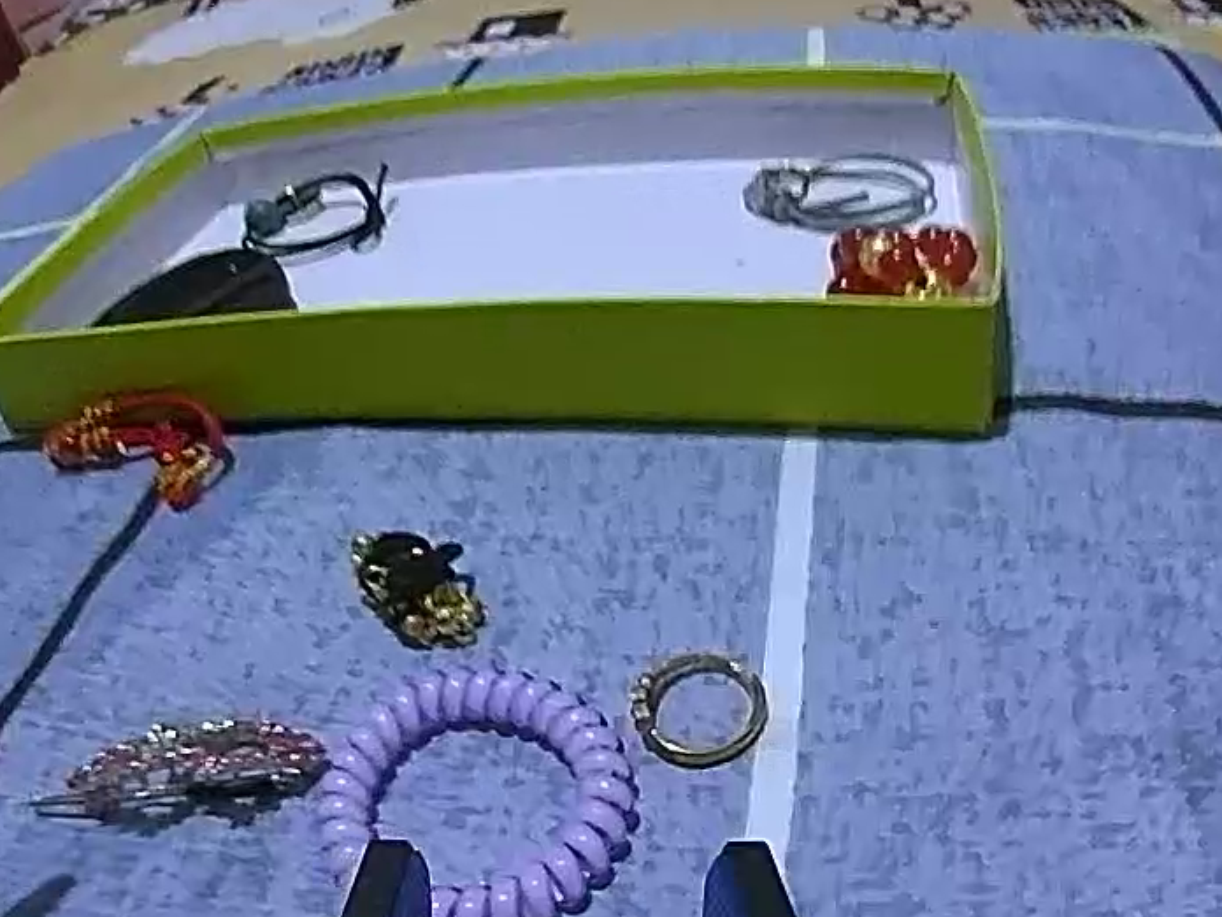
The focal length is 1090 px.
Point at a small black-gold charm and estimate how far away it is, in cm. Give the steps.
Position in the image: (413, 587)
Endpoints: (361, 593), (473, 584)
Apparent size = sqrt((473 - 361)^2 + (593 - 584)^2) = 112 px
True size: about 2.2 cm
Distance from the camera = focal length * true size / apparent size = 1090 * 2.2 / 112 = 21.4 cm
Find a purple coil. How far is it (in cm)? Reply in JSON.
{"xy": [560, 872], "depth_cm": 15.8}
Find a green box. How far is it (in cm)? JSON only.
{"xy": [862, 364], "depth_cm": 21.2}
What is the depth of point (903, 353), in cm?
20.8
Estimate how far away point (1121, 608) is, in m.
0.178
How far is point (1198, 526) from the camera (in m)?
0.187
